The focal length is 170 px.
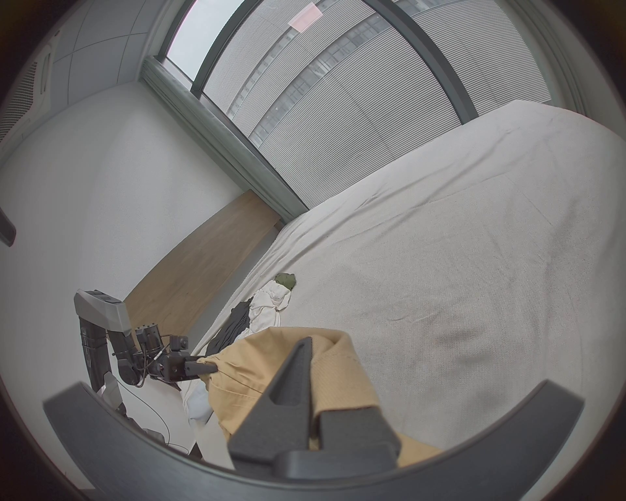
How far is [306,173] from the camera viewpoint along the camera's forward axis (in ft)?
4.264

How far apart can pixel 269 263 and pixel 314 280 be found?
1.721 ft

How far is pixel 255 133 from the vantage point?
1.203 meters

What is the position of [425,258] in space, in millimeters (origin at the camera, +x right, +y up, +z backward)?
(212, -12, -280)

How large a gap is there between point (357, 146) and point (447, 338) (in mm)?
1212

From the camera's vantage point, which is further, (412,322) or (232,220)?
(232,220)

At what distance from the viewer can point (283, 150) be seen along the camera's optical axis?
1.238 m

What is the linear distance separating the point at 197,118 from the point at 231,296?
146.5cm

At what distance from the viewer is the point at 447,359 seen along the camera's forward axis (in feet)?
0.479

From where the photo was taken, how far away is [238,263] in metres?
1.135

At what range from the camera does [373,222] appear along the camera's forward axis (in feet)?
1.670

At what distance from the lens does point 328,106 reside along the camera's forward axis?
3.006 feet

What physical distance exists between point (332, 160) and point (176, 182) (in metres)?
1.212

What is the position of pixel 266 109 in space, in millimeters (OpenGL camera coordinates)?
(-351, 1097, -1039)

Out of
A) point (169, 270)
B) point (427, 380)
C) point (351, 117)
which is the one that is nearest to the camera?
point (427, 380)

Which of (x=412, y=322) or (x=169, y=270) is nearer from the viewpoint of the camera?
(x=412, y=322)

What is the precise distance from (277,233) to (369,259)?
1287 mm

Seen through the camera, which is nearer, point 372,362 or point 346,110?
point 372,362

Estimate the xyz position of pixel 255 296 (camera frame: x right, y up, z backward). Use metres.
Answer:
(-0.215, -0.167, -0.604)

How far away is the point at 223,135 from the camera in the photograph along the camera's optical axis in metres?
1.086

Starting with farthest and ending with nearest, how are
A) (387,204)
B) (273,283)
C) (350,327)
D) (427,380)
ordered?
1. (273,283)
2. (387,204)
3. (350,327)
4. (427,380)

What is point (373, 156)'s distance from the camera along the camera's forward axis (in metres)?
1.035

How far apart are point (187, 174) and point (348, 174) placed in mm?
1285
